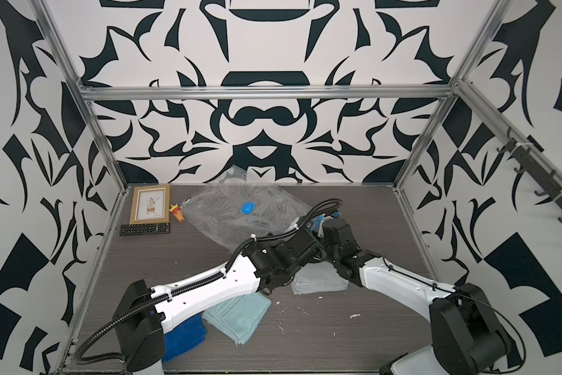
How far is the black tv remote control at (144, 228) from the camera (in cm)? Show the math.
Edges: (118, 230), (170, 227)
Actual size ≈ 18.2 cm
Apparent size = sqrt((170 - 118)^2 + (230 - 227)^2) = 52 px
Focal length ≈ 290 px
Distance = focal length * actual size / apparent size = 290 * 18.2 / 52 = 101.5 cm
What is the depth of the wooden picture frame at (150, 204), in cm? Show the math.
Edges: (131, 204), (170, 204)
Actual size ≈ 15.3 cm
Apparent size = 170 - 131 = 39 px
Distance = focal length * actual size / apparent size = 290 * 15.3 / 39 = 113.8 cm
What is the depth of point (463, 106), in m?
0.87
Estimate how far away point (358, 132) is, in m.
1.09
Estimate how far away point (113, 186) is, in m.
1.24
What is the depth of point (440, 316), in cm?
44.9
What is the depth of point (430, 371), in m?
0.55
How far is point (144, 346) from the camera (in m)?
0.42
